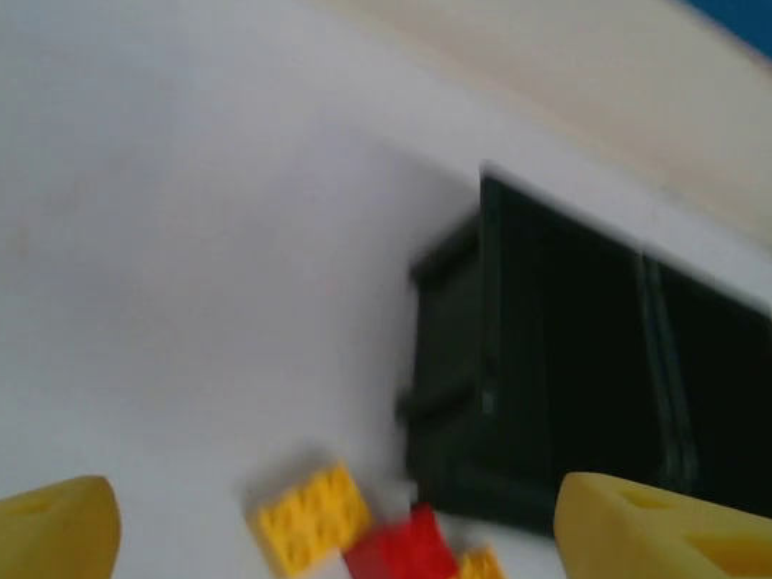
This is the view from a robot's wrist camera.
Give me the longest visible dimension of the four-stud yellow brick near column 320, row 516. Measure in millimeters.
49 mm

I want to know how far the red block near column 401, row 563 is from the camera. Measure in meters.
0.23 m

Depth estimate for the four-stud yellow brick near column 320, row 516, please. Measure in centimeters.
25 cm

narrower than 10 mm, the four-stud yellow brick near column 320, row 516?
No

